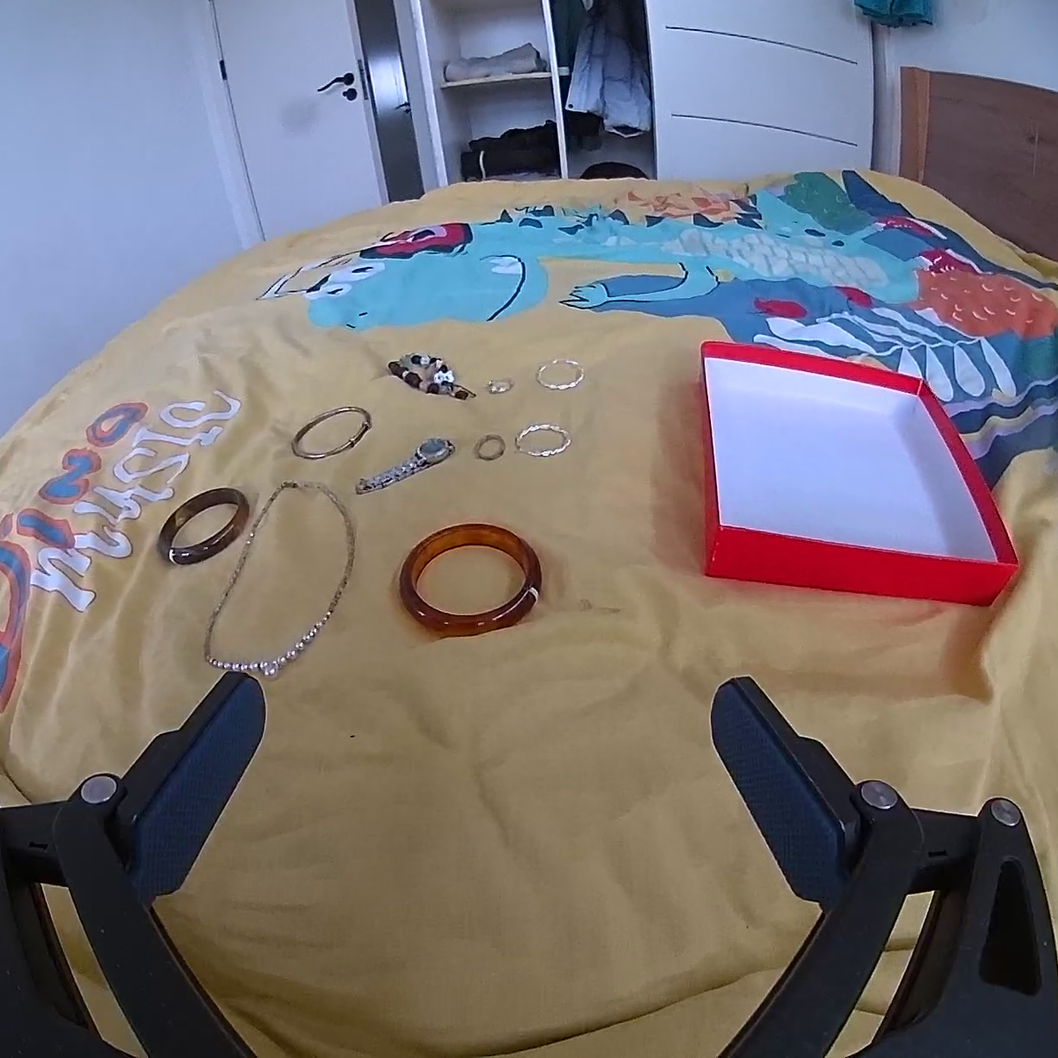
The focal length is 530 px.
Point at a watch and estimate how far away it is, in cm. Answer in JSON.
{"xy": [435, 449], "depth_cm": 38.5}
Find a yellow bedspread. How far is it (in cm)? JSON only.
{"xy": [502, 842], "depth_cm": 18.5}
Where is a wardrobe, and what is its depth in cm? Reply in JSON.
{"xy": [723, 115], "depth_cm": 109.7}
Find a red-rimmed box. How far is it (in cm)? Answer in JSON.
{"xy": [843, 480], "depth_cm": 30.7}
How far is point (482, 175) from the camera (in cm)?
150.6
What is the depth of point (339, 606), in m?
0.28
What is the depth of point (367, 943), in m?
0.15
